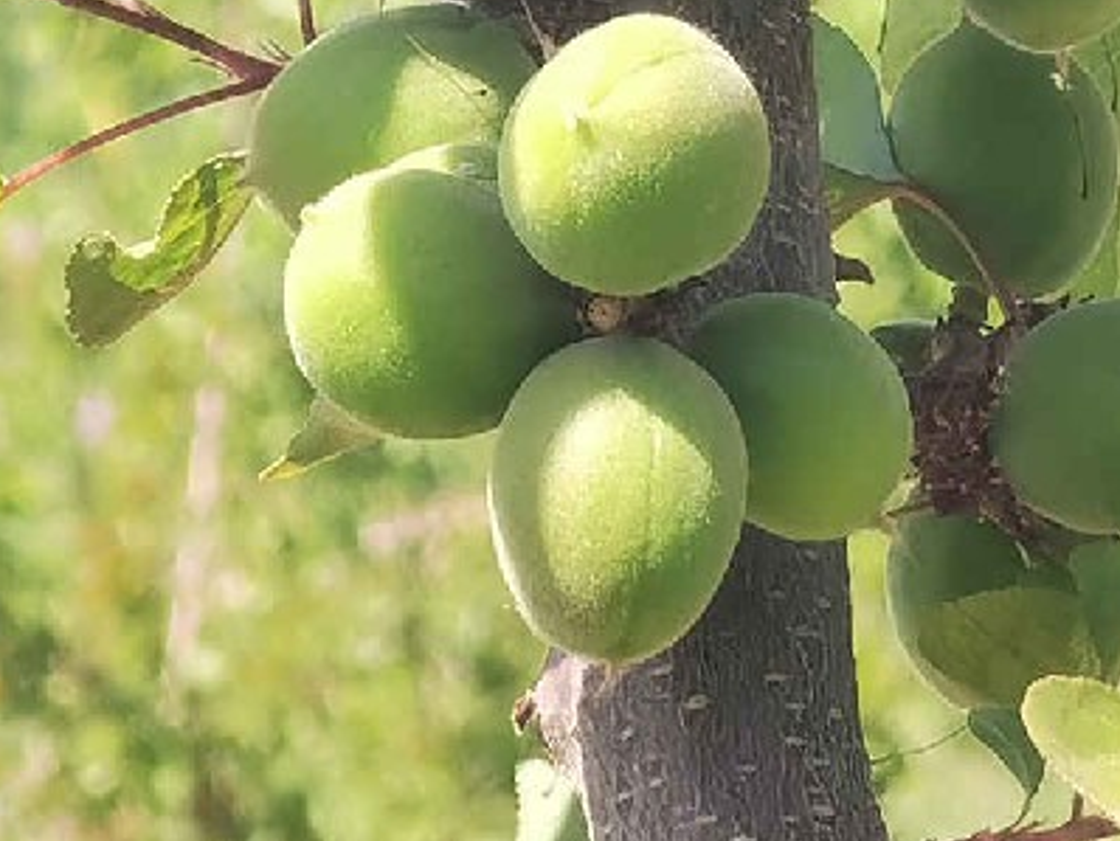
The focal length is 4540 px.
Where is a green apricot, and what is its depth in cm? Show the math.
Pixel: (617, 496)
Edges: (600, 659), (631, 338)
Size in the image = √((631 - 600)² + (659 - 338)²) = 322 px
Physical size ≈ 3.5 cm
Distance = focal length · physical size / size in the image = 4540 · 3.5 / 322 = 49.3 cm
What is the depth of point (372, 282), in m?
0.514
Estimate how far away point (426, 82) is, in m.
0.543
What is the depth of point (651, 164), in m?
0.497
